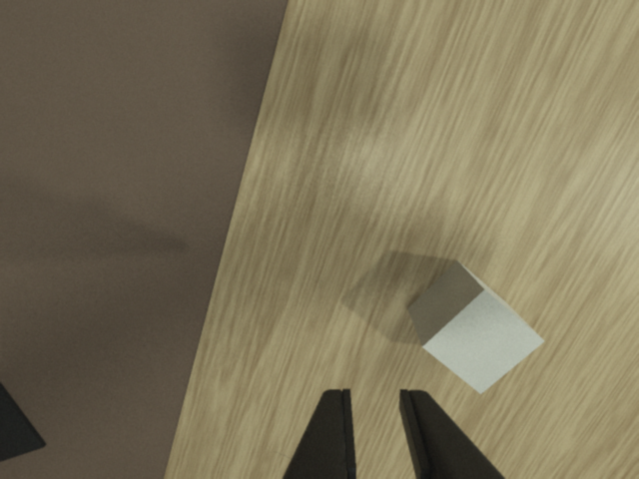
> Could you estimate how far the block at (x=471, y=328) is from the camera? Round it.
Depth: 5 inches.
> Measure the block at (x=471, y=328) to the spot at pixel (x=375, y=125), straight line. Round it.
Roughly 3 inches in a straight line.
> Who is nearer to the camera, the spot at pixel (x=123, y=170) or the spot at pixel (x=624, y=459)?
That would be the spot at pixel (x=123, y=170).
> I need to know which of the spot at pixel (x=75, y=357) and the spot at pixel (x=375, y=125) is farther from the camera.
The spot at pixel (x=75, y=357) is the more distant one.
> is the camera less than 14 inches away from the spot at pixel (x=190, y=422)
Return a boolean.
True
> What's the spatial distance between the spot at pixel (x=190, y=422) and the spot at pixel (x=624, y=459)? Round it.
9 inches or so.
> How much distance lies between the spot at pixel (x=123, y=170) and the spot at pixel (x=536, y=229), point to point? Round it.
My estimate is 7 inches.
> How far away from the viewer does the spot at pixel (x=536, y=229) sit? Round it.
Its depth is about 6 inches.
